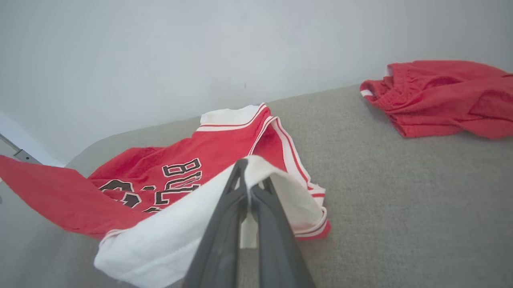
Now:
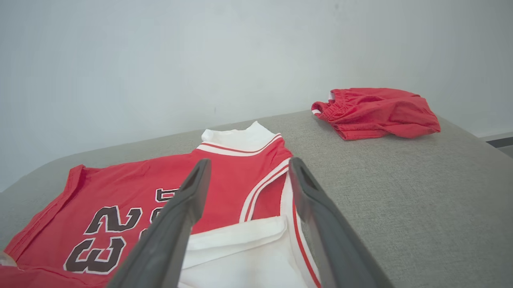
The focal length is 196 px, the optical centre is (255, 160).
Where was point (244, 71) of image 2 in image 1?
[277, 39]
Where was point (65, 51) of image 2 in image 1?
[91, 32]
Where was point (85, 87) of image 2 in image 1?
[115, 68]
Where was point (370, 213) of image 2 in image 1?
[432, 249]
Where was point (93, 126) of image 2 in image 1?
[129, 107]
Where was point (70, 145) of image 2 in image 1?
[111, 126]
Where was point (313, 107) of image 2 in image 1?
[363, 87]
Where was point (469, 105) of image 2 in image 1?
out of view
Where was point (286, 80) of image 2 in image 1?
[328, 46]
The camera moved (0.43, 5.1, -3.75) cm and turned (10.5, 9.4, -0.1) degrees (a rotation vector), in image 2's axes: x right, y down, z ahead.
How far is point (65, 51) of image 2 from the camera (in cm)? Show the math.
Same point in image 1: (91, 32)
Lens distortion: too large to triangulate
Depth ≈ 55.3 cm
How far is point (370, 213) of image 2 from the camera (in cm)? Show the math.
Same point in image 1: (432, 249)
Lens distortion: too large to triangulate
Depth ≈ 20.4 cm
